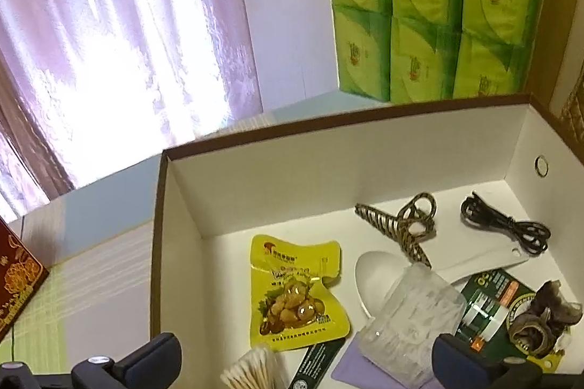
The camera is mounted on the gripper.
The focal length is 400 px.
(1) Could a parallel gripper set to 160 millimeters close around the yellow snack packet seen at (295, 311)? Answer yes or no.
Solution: yes
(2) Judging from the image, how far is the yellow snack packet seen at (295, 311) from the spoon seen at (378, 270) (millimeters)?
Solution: 77 millimeters
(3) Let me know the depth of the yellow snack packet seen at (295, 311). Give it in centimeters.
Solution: 32.2 centimeters
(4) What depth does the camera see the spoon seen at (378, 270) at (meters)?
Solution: 0.330 meters
